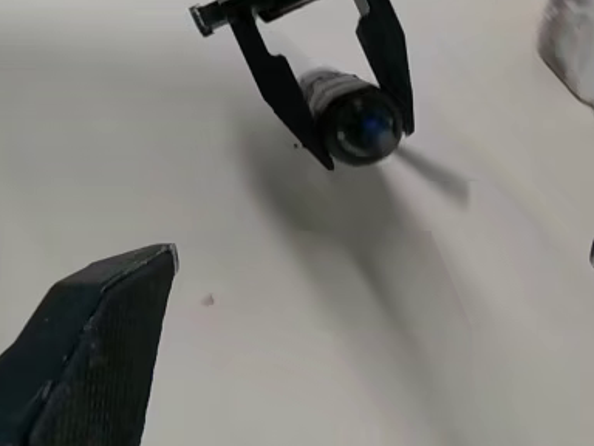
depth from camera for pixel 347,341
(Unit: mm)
288
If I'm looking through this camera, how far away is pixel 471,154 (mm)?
385
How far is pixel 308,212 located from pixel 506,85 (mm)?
204
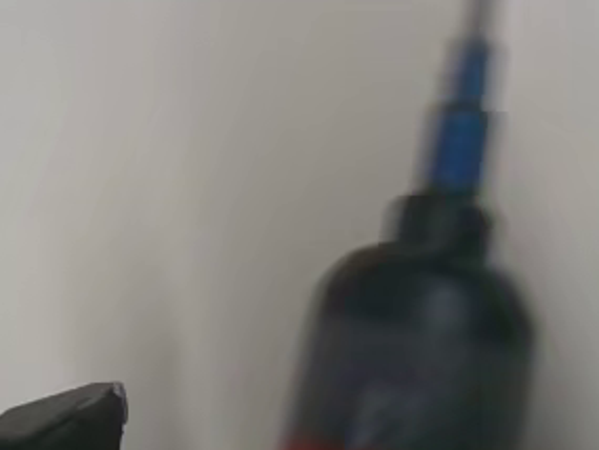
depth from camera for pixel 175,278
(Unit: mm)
169
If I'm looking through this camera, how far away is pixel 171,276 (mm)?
169
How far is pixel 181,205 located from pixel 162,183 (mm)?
7
